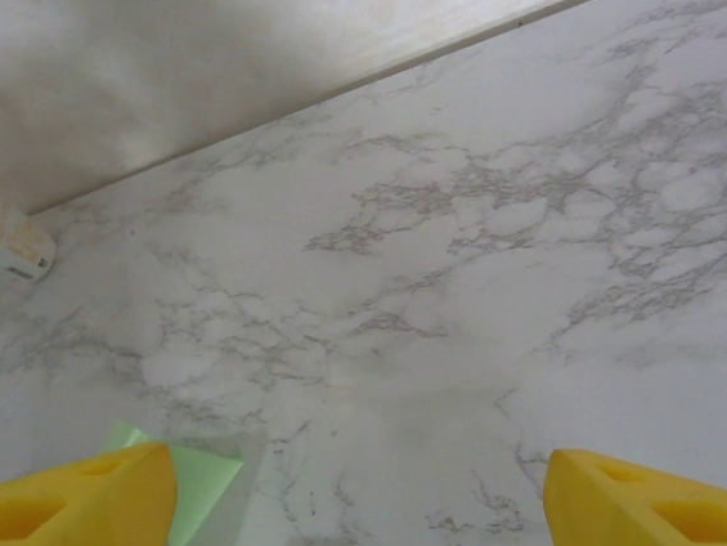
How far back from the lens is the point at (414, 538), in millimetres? 252
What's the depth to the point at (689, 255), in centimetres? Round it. 26
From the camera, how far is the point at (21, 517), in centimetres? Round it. 7
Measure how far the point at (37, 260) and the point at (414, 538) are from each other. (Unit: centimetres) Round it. 50
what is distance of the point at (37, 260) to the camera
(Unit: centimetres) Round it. 54
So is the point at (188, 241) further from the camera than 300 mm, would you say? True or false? True
